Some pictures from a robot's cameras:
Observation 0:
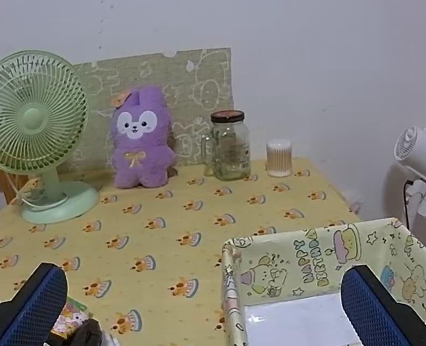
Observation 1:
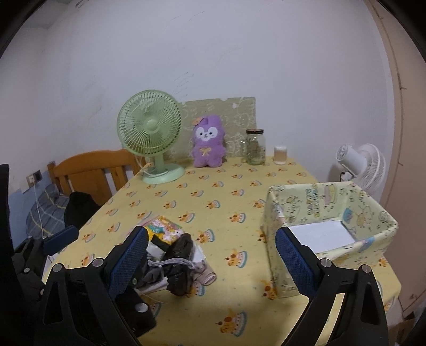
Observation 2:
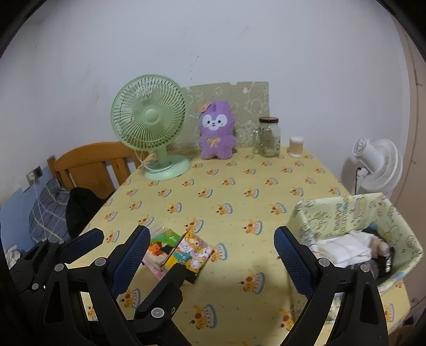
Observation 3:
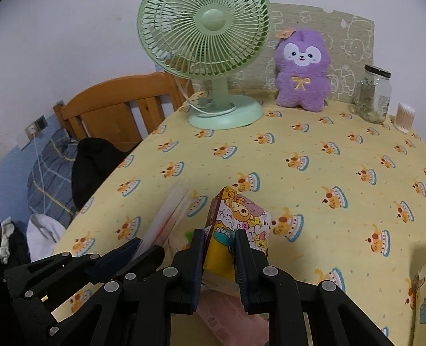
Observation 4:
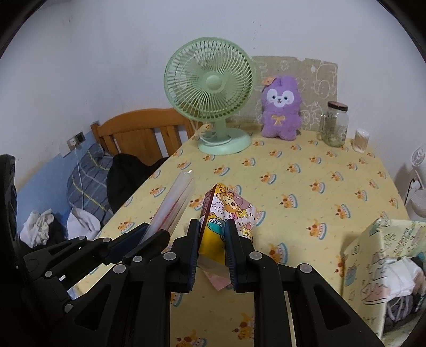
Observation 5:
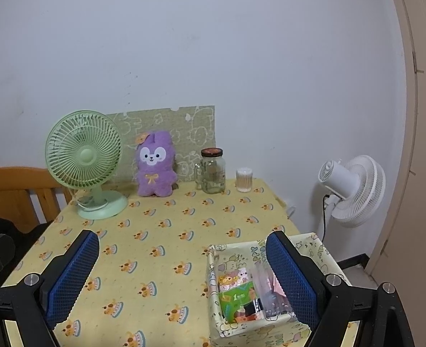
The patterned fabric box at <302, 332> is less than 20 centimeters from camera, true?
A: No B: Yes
A: No
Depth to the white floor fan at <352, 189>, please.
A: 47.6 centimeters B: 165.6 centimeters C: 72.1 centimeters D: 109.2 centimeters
C: 72.1 centimeters
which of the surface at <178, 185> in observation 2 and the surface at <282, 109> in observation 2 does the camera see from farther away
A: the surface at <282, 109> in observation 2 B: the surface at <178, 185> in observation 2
A: the surface at <282, 109> in observation 2
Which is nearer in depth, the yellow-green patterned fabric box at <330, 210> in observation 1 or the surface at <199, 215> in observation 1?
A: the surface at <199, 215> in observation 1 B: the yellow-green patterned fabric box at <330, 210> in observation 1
B: the yellow-green patterned fabric box at <330, 210> in observation 1
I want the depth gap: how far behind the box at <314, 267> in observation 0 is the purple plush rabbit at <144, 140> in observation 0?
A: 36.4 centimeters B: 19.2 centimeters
A: 36.4 centimeters
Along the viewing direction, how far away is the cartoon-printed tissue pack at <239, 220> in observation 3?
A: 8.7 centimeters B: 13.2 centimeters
B: 13.2 centimeters
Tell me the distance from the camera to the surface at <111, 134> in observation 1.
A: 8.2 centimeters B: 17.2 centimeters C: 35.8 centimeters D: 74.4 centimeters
D: 74.4 centimeters
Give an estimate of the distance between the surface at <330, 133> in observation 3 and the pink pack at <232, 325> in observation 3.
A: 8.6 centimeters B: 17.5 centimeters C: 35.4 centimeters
C: 35.4 centimeters
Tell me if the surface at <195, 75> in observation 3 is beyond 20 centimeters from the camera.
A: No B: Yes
B: Yes
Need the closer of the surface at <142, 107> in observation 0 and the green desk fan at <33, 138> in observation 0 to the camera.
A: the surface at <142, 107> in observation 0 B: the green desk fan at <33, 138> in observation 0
B: the green desk fan at <33, 138> in observation 0
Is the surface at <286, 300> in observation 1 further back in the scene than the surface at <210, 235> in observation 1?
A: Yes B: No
B: No
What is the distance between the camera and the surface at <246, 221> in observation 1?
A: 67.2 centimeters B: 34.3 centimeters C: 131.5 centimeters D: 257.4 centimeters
B: 34.3 centimeters
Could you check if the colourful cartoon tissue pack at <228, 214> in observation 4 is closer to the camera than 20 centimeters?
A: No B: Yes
B: Yes
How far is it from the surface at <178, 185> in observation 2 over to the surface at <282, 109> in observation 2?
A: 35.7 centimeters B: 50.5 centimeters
B: 50.5 centimeters
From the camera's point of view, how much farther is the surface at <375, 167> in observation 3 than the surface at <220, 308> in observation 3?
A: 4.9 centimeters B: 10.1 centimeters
B: 10.1 centimeters
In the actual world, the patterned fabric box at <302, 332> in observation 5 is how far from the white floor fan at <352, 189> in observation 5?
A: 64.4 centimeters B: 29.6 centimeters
A: 64.4 centimeters
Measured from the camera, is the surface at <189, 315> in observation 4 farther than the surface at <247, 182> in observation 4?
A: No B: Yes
A: No
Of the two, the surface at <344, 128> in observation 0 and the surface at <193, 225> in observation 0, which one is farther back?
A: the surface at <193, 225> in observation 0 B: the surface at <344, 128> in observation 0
B: the surface at <344, 128> in observation 0
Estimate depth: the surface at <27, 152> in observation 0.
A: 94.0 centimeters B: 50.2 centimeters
B: 50.2 centimeters
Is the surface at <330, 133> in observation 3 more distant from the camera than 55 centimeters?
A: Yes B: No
B: No
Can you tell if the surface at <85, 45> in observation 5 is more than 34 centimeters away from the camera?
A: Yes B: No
A: Yes
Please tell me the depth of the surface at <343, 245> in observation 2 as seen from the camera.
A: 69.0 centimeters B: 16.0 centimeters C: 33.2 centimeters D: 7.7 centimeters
B: 16.0 centimeters
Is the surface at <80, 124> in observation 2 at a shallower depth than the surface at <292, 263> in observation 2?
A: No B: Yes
A: No
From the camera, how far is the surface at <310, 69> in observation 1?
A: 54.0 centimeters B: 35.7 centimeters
A: 54.0 centimeters
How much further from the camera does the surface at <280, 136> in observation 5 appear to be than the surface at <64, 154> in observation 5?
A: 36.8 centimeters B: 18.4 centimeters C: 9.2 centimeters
A: 36.8 centimeters
